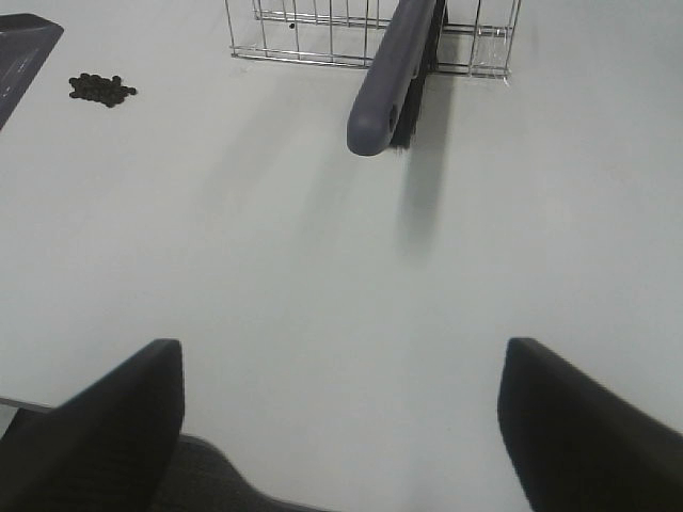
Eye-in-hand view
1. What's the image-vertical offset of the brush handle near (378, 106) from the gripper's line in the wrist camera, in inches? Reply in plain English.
Target offset 1.2 inches up.
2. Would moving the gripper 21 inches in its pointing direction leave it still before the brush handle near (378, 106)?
No.
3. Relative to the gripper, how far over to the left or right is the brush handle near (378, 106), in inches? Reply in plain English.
Probably 1.1 inches right.
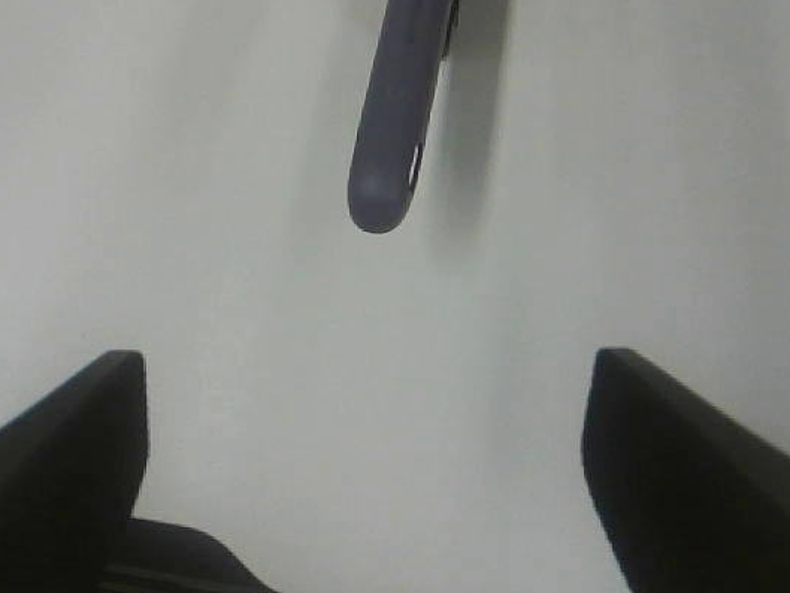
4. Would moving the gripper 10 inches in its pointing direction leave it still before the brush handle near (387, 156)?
No.
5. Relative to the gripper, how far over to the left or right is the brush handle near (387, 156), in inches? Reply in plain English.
Probably 0.5 inches right.
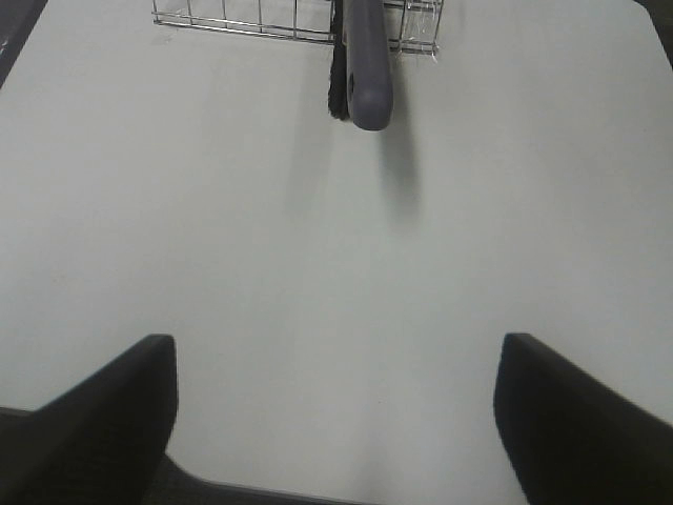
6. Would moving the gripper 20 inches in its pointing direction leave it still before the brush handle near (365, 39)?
No.
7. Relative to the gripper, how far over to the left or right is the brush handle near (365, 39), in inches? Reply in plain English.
Probably 0.9 inches right.
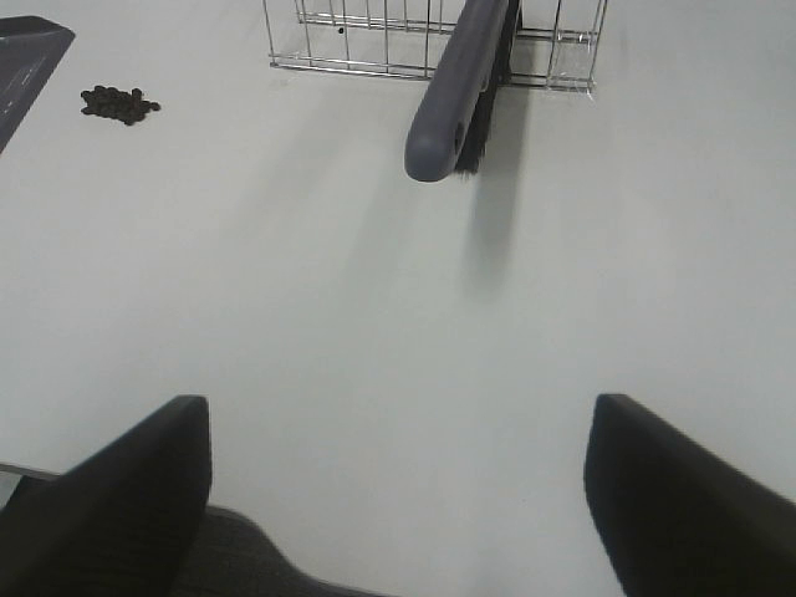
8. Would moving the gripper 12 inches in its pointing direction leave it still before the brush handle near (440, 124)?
No.
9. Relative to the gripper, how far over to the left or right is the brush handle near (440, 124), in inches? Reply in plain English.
Probably 1.1 inches right.
